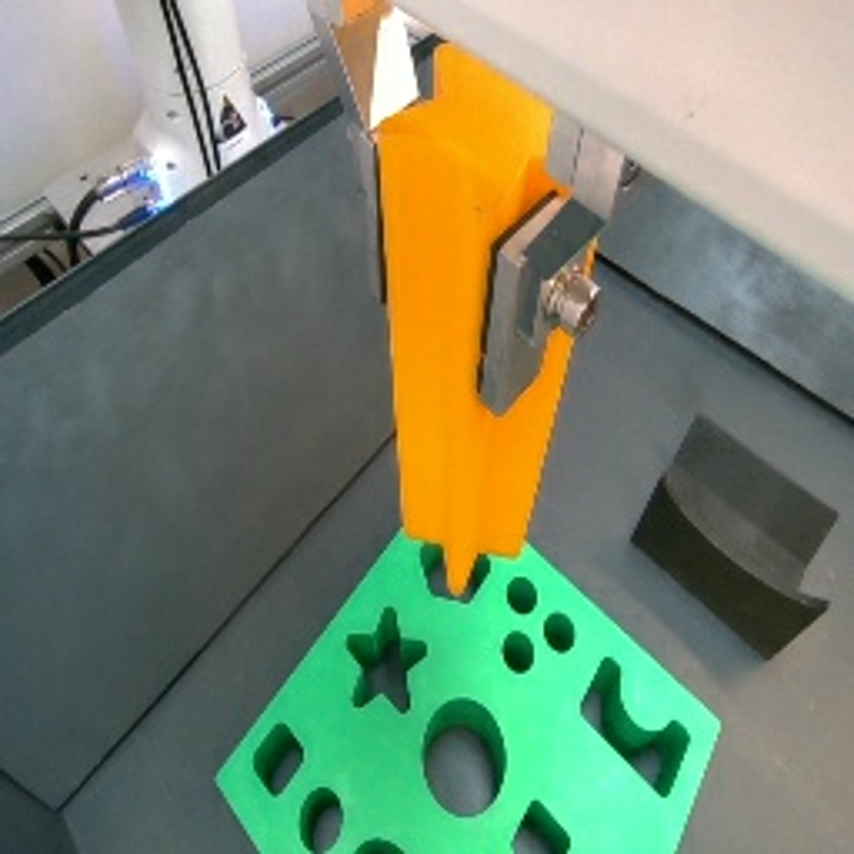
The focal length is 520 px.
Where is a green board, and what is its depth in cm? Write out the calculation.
Location: (635, 788)
Edges: (275, 693), (692, 693)
Apparent span = 692 - 275 = 417 px
Physical span ≈ 27.6 cm
Distance = focal length · physical span / apparent span = 520 · 27.6 / 417 = 34.4 cm
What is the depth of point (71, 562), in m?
0.36
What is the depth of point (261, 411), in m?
0.43
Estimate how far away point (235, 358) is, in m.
0.42
